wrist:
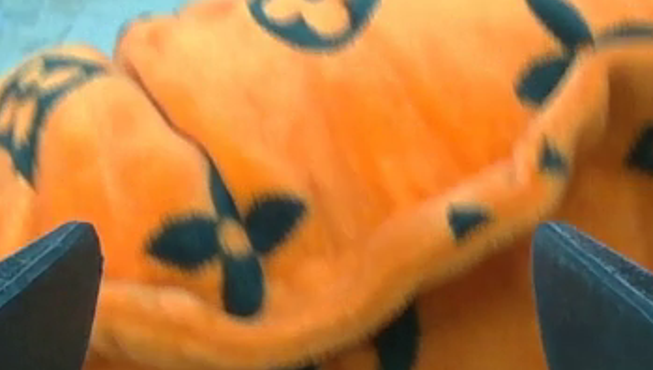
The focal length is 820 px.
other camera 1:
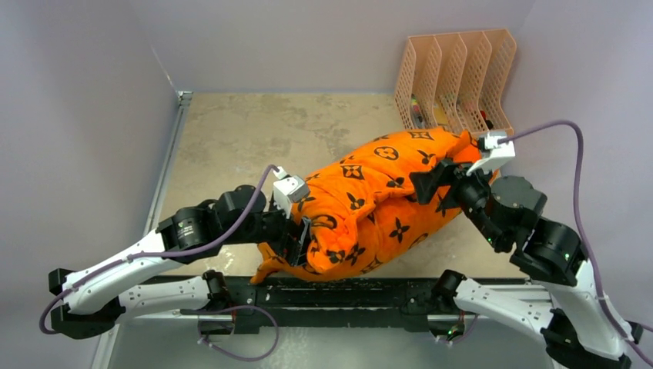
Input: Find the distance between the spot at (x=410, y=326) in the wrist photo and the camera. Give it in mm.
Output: 219
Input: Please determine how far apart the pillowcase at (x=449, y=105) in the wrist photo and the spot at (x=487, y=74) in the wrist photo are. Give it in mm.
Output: 14
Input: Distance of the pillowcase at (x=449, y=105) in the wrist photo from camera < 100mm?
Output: No.
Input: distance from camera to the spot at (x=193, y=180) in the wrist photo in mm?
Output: 238
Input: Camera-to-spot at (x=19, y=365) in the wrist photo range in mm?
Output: 111
